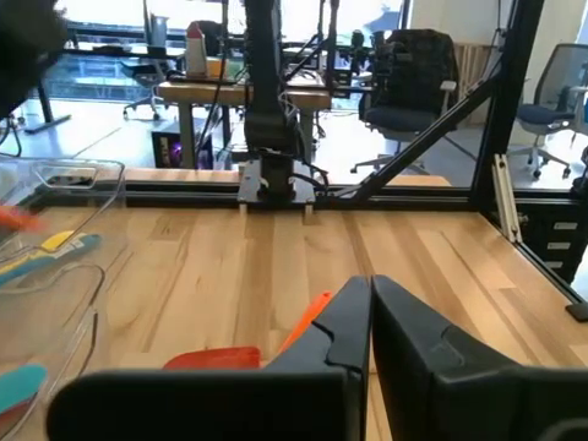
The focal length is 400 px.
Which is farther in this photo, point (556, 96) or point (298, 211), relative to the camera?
point (556, 96)

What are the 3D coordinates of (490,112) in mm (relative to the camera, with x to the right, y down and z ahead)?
(319, -177, 615)

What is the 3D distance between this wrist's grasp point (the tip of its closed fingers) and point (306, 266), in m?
0.41

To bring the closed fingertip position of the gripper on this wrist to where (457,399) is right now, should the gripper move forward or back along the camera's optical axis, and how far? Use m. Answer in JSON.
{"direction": "back", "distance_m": 0.060}

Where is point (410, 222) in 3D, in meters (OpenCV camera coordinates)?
(0.194, 0.003, 0.641)

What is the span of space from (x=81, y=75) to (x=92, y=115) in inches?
17.11

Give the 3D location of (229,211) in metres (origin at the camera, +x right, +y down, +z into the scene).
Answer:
(-0.104, -0.015, 0.666)

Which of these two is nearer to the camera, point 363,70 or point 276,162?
point 276,162

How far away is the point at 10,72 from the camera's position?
215 millimetres

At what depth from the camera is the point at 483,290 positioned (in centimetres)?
47.1

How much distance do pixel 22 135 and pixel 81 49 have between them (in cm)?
91.5

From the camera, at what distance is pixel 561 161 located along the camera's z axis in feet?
10.68

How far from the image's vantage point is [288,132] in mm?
606

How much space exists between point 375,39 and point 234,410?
9.312 feet

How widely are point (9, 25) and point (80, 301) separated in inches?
13.36

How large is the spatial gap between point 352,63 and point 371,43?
0.18 m

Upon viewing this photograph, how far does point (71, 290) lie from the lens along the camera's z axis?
0.47 metres

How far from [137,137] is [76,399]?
13.162 ft

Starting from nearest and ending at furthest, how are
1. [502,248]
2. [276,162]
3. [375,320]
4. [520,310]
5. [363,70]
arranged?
[375,320] < [520,310] < [502,248] < [276,162] < [363,70]

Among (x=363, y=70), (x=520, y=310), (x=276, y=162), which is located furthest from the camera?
(x=363, y=70)

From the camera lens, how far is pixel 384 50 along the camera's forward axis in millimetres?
2487

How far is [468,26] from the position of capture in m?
3.54

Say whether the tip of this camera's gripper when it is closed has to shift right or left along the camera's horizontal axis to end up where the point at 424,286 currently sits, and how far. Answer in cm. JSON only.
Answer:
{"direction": "right", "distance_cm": 14.1}

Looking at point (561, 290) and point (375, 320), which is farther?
point (561, 290)

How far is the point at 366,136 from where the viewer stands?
359.5 cm

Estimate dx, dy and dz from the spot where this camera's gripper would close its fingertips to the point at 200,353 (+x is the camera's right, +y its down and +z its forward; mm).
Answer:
(-107, 103, 267)

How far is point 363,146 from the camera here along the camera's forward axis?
3362mm
